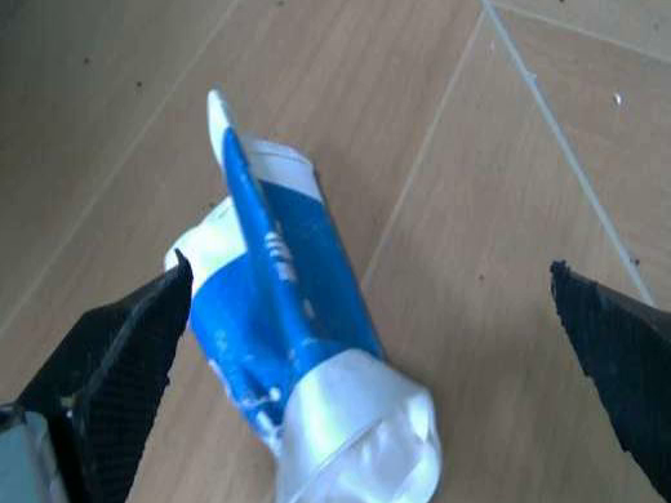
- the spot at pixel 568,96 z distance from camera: 21.6 cm
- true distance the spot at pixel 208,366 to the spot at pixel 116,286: 5.7 cm
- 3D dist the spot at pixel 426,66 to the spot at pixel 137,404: 20.0 cm
